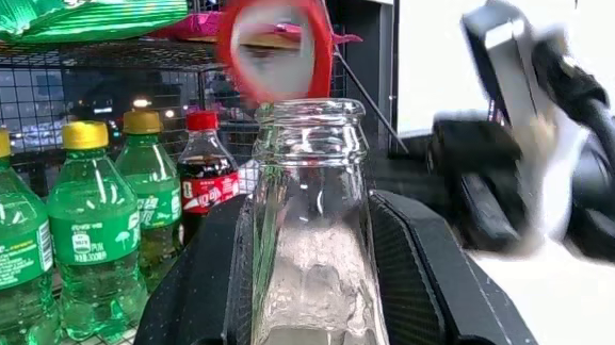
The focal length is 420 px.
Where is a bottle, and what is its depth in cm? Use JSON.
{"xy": [93, 202], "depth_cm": 29.6}
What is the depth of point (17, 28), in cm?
15.9
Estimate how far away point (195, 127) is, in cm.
40.1
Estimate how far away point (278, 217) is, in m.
0.11
